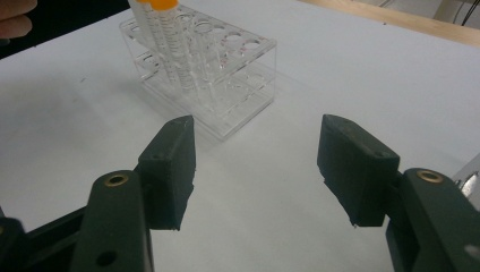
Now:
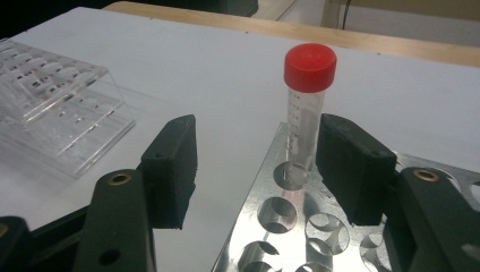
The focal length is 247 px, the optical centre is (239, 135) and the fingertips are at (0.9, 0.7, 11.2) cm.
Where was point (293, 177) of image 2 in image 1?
out of view
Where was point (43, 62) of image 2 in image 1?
[210, 27]
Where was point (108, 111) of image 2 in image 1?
[260, 85]
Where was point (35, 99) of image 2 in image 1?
[213, 62]
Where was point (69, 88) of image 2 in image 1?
[241, 57]
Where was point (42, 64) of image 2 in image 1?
[209, 28]
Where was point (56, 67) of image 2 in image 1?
[223, 33]
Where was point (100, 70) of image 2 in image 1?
[269, 44]
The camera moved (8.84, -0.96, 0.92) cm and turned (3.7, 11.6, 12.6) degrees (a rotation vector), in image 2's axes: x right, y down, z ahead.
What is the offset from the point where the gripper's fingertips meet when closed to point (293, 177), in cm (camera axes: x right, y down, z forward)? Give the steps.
Match in image 1: out of view, so can't triangulate
Estimated depth: about 13.1 cm
Right of the camera = (x - centre x) * depth / focal length = (293 - 239) * 13.1 / 247 = 2.9 cm
Down from the camera = (y - centre y) * depth / focal length = (177 - 135) * 13.1 / 247 = 2.2 cm
Offset = (right, down, depth) - fingertips = (2.9, 2.2, 13.1) - (0.9, 0.7, 11.2) = (2.0, 1.5, 1.9) cm
Between the fingers? no
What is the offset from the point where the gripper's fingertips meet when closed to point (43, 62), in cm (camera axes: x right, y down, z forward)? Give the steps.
Match in image 1: (210, 27)
Lens distortion: small
With the camera's turn undone = (210, 27) rotated by (-3.7, -11.6, -12.6) degrees = (137, 55)
Disparity in x = 137 - 43 = 94 px
Pixels from centre = 137 - 239 = -102 px
Depth = (focal length * move right - pixels from centre * move ahead) / disparity = (247 * 8.84 - (-102) * 0.92) / 94 = (2183.48 - (-93.84)) / 94 = 2277.32 / 94 = 24.2 cm
Right of the camera: about -19.4 cm
Down from the camera: about -7.2 cm
Offset = (right, down, depth) - fingertips = (-19.4, -7.2, 24.2) - (0.9, 0.7, 11.2) = (-20.3, -7.9, 13.0) cm
Between the fingers? no
